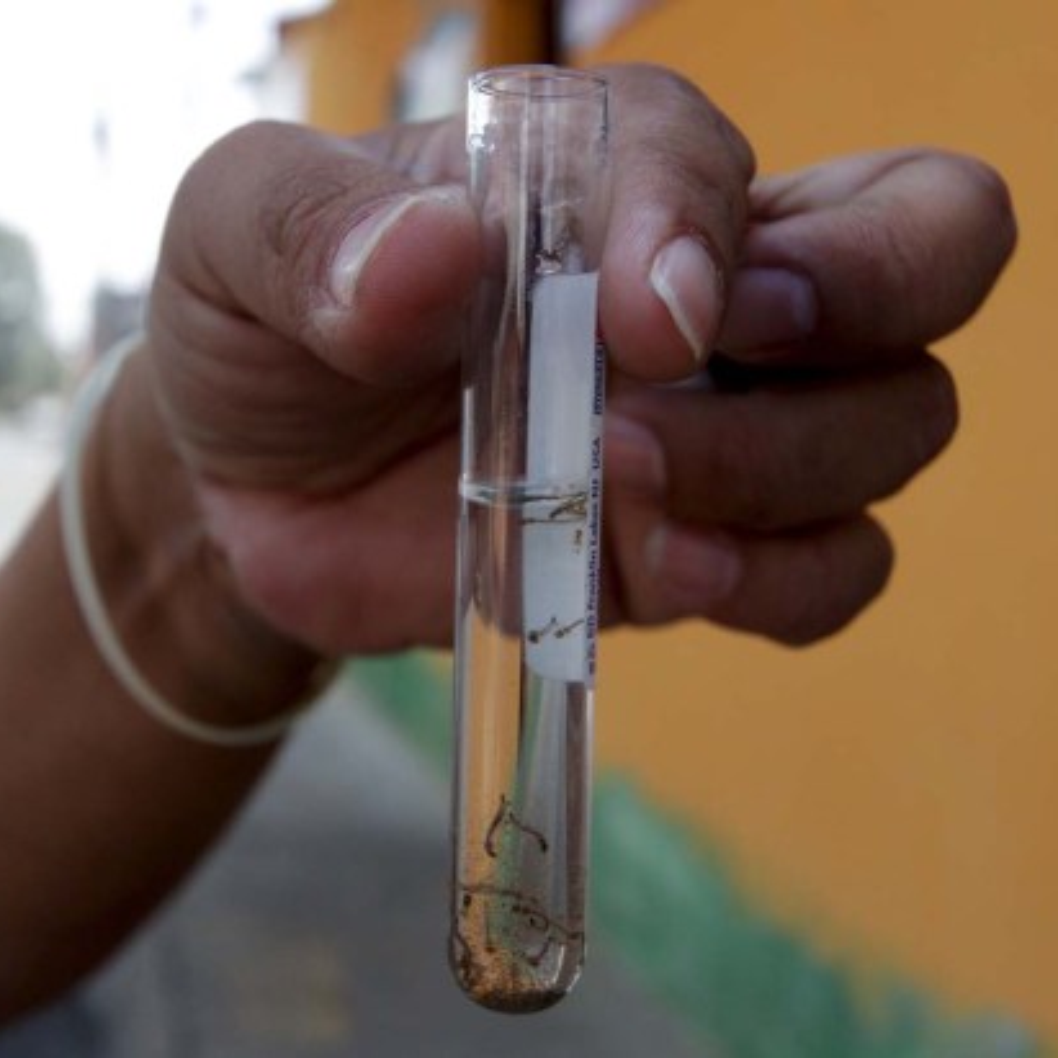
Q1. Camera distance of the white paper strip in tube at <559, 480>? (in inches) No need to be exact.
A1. 10

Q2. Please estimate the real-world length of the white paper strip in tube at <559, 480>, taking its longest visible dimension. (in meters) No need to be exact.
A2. 0.04

